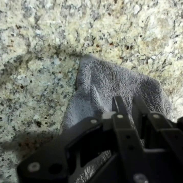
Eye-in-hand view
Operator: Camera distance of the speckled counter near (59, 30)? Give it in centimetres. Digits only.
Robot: 27.1
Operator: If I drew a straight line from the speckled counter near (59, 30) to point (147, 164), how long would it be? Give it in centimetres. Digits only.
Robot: 23.9
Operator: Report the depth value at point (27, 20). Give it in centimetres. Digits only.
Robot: 26.0
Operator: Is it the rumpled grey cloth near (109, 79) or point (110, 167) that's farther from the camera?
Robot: rumpled grey cloth near (109, 79)
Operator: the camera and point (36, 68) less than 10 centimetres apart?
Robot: No.
